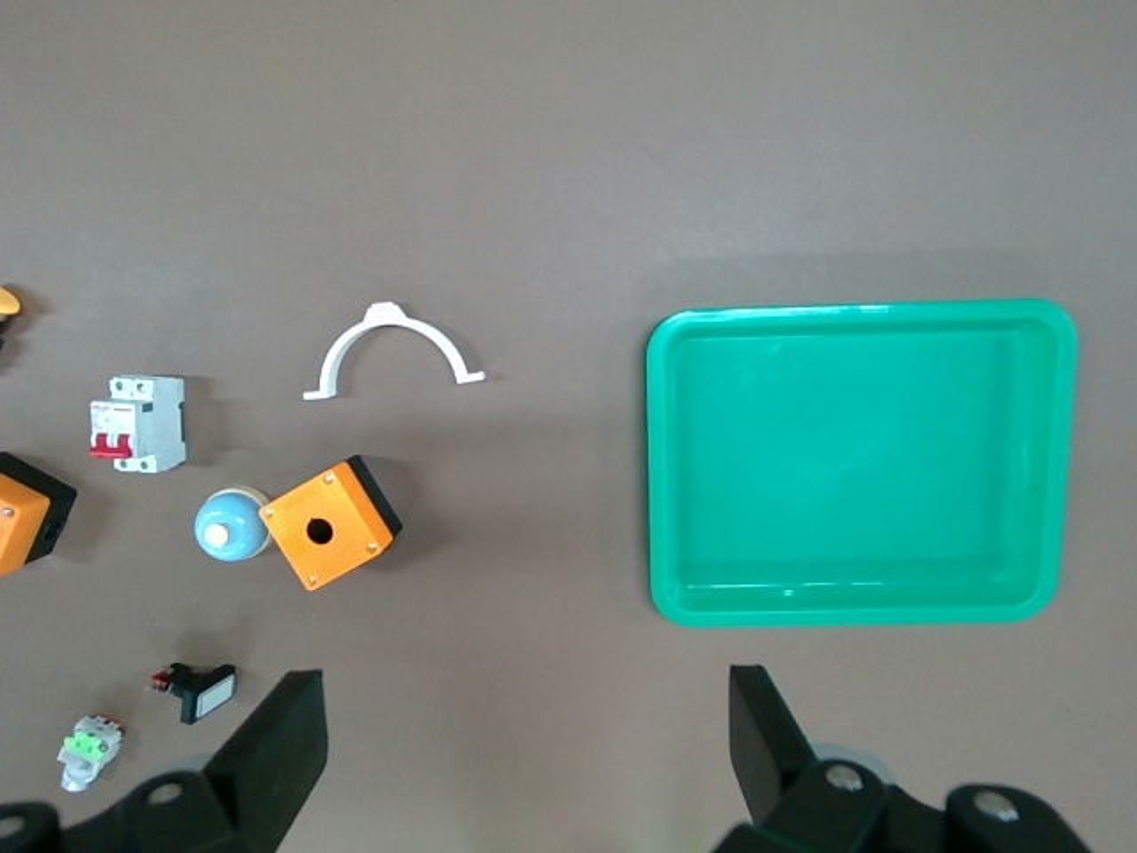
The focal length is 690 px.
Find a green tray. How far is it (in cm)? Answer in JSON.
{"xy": [858, 461], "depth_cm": 57.8}
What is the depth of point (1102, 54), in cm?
51.9
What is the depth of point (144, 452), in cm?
54.6
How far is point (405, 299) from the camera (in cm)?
57.3
